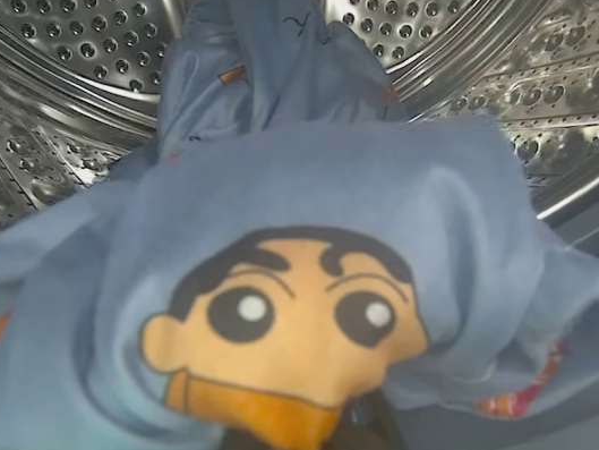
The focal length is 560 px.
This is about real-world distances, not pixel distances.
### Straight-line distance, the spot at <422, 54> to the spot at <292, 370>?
41 centimeters

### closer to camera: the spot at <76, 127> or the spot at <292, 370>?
the spot at <292, 370>

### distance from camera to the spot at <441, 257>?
9 centimeters

